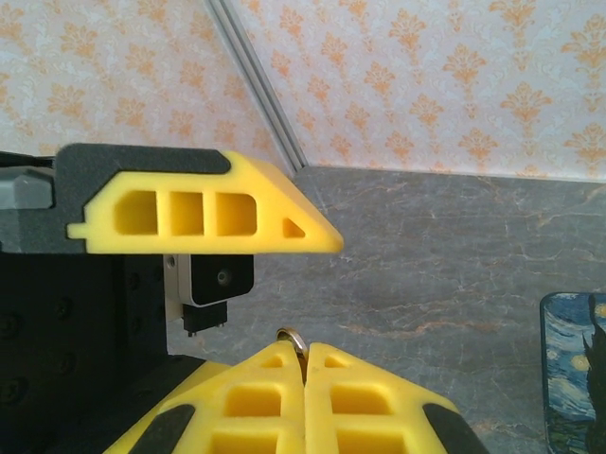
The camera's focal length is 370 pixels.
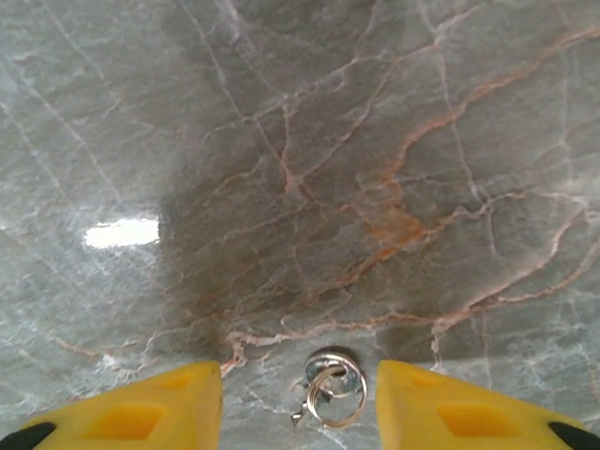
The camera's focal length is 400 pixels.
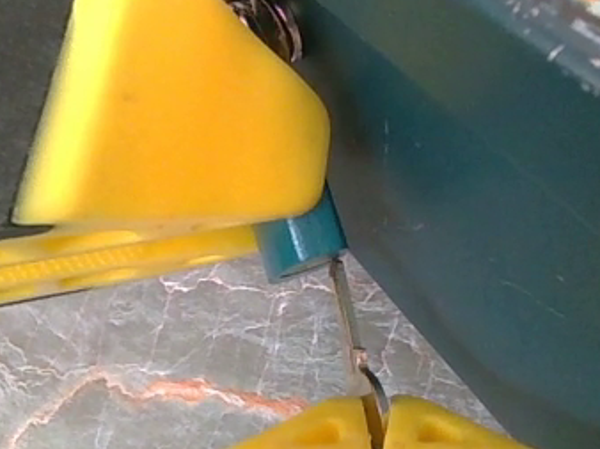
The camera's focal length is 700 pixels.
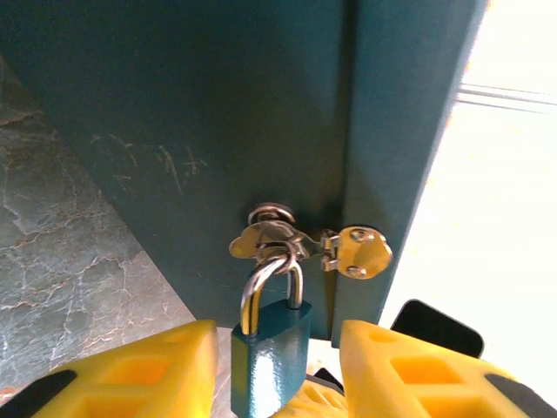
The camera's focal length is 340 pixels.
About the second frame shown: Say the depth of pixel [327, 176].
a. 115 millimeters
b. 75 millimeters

b

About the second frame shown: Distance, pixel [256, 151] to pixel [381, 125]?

23 millimeters

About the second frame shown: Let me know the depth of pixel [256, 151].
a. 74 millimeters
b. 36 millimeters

a

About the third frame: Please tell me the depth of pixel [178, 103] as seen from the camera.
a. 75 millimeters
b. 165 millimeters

a

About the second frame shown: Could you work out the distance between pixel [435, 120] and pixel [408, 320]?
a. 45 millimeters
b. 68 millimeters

a

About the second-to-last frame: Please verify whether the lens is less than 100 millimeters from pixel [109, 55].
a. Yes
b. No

a

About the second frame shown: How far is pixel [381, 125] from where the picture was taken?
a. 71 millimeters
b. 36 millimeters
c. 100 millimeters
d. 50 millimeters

a

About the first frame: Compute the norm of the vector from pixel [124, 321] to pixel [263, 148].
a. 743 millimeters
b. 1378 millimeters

a

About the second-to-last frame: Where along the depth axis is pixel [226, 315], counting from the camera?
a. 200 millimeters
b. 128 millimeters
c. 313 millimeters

a

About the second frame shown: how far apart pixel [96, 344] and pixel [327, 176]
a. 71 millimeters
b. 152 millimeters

a

